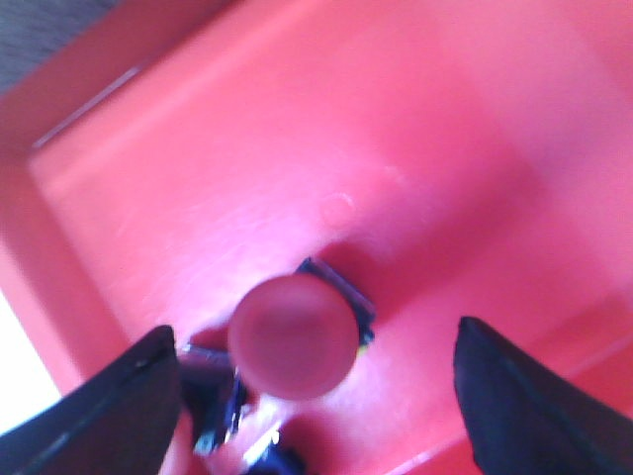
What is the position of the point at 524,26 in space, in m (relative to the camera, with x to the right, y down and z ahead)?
(0.087, -0.082, 0.203)

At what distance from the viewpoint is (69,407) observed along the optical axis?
0.079 m

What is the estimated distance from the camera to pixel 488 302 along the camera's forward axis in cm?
20.2

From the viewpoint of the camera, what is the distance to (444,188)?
206mm

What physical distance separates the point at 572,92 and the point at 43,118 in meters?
0.224

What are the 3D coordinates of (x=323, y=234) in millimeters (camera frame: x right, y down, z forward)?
(5, 3, 213)

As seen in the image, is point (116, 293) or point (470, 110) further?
point (116, 293)

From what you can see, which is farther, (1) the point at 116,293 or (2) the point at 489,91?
(1) the point at 116,293

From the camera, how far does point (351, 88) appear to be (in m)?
0.213

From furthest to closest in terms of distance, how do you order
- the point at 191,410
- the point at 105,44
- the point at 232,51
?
1. the point at 232,51
2. the point at 105,44
3. the point at 191,410

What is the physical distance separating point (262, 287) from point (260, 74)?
0.381 feet

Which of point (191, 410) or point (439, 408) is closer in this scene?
point (191, 410)

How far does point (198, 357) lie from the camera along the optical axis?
20.3 cm

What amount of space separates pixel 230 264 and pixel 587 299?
0.149 meters

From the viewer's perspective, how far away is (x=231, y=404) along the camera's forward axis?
0.615ft

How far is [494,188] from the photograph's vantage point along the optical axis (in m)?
0.203

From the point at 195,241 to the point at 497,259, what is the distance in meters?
0.131

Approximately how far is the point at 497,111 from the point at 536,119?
0.62 inches

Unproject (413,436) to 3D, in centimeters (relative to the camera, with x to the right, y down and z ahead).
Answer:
(4.2, 8.8, 20.5)

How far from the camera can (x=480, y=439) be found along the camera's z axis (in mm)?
101

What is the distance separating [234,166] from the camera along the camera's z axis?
0.220m

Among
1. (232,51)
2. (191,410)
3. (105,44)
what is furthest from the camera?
(232,51)

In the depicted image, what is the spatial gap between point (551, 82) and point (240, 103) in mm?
131
